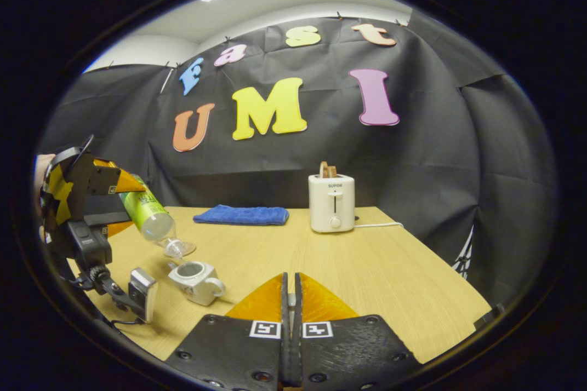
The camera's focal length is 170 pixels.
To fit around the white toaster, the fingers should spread 123 millimetres.
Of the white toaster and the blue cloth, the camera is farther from the blue cloth.
